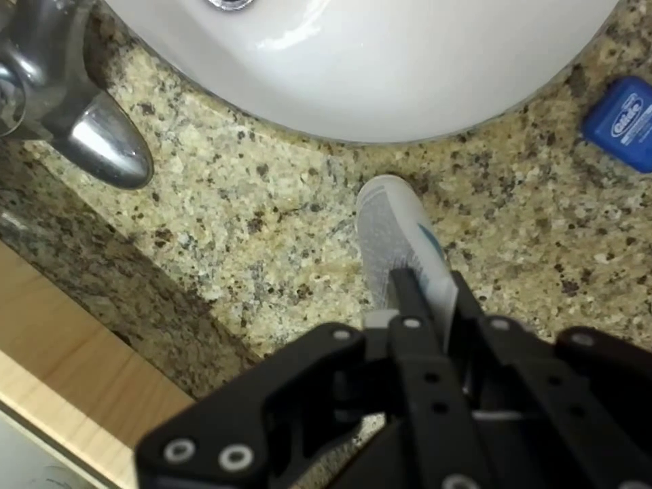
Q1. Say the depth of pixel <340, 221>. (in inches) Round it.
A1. 13 in

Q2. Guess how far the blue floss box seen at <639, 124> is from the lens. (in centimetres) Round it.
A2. 28 cm

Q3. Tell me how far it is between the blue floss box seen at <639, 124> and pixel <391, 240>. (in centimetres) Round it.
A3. 19 cm

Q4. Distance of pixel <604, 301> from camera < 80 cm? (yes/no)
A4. Yes

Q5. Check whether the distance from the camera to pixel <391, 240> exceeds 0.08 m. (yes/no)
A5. Yes

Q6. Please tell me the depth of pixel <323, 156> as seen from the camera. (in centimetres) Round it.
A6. 33 cm

